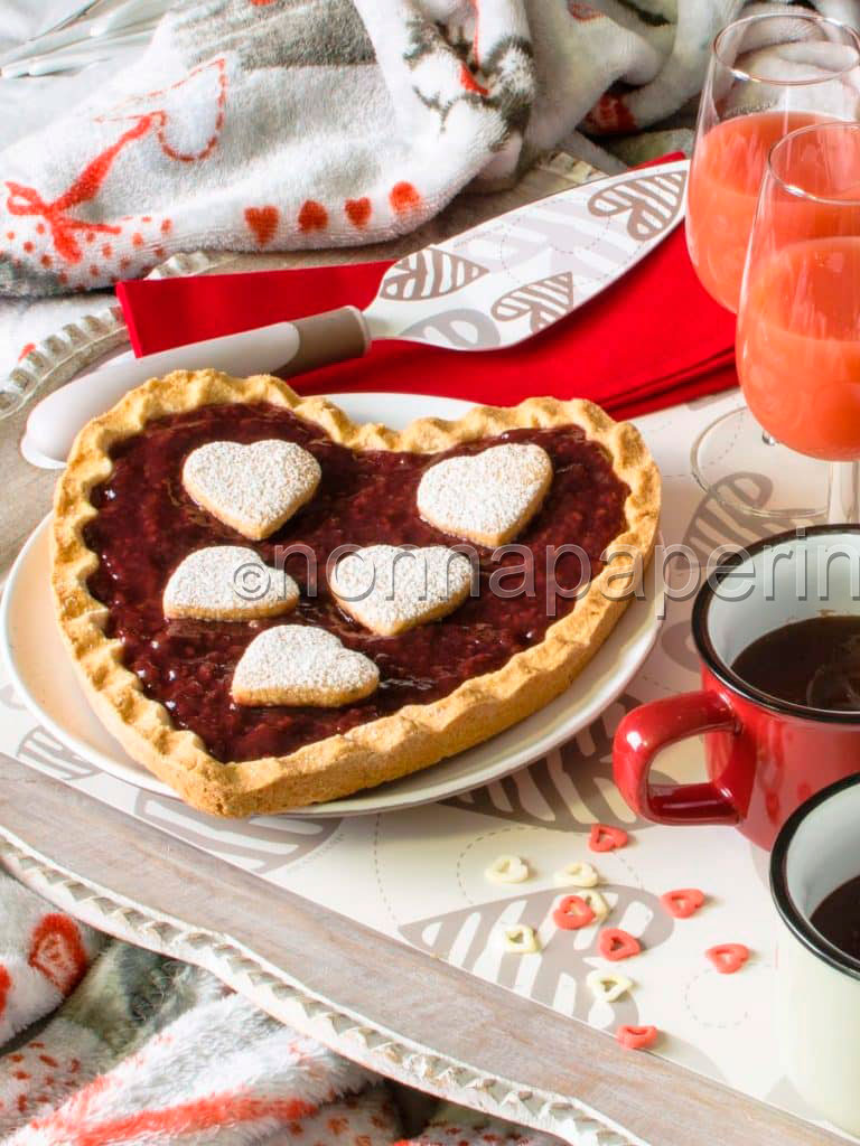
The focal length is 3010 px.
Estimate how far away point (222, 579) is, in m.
0.957
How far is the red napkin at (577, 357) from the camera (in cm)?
112.1
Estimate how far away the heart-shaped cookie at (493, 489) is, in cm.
98.9
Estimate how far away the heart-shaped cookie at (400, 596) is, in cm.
95.7
